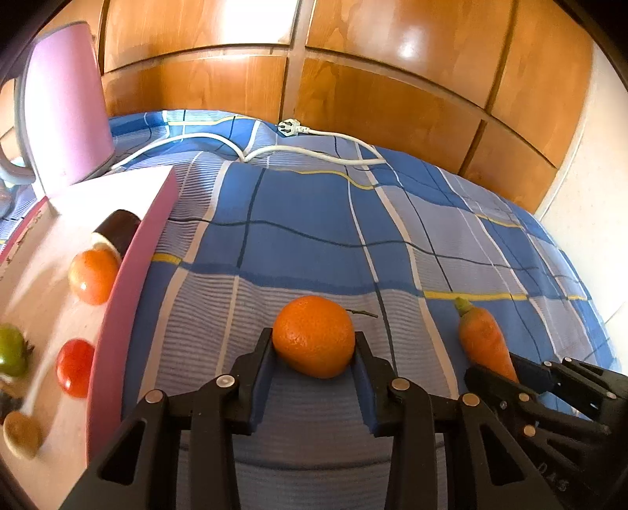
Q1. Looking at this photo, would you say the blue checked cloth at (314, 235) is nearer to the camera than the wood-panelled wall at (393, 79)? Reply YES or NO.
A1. YES

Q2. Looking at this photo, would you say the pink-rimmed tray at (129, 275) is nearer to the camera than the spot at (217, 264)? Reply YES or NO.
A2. YES

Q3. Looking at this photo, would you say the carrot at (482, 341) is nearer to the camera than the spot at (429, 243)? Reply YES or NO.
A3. YES

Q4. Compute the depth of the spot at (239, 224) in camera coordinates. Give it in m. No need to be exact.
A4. about 0.18 metres

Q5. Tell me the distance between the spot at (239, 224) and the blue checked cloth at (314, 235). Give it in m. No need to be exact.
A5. about 0.06 metres

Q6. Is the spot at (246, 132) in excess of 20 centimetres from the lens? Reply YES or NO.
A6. YES

